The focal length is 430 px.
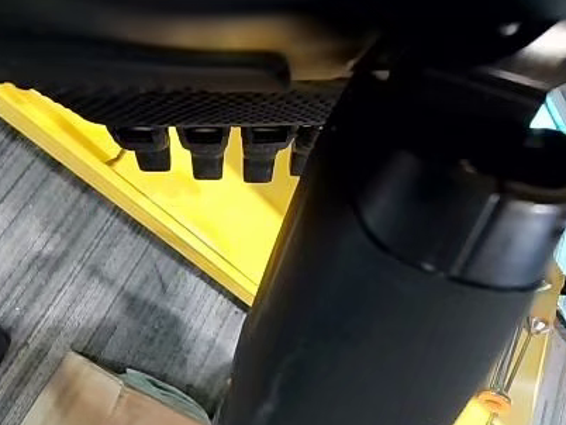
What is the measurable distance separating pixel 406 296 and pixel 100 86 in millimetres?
58

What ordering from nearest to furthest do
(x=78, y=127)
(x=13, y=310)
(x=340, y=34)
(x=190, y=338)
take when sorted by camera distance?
1. (x=340, y=34)
2. (x=78, y=127)
3. (x=13, y=310)
4. (x=190, y=338)

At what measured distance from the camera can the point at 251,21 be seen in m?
0.052

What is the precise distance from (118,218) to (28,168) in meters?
0.130

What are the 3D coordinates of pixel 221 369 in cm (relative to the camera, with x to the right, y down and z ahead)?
(-9.8, 24.9, 67.2)

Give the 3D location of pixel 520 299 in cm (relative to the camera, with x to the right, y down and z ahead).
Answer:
(3.5, 1.3, 6.9)

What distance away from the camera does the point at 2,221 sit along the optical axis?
0.492 metres

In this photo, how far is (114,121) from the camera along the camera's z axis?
0.100 m

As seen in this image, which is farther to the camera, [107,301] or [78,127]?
[107,301]

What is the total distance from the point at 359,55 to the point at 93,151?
1.160 feet

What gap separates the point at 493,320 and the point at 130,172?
1.201 ft

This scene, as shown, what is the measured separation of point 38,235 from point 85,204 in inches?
2.73

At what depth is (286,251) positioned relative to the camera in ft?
0.247

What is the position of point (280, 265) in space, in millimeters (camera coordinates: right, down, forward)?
(-1, 10, 77)

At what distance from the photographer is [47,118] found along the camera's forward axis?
0.342 meters

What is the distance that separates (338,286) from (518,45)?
0.040 m

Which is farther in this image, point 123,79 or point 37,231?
point 37,231

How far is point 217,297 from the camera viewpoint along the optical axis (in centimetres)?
67.3

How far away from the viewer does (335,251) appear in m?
0.067

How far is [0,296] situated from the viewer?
1.604ft

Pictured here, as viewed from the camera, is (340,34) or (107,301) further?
(107,301)

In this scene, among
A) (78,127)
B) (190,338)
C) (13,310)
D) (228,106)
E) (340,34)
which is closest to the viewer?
(340,34)

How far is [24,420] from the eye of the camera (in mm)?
486
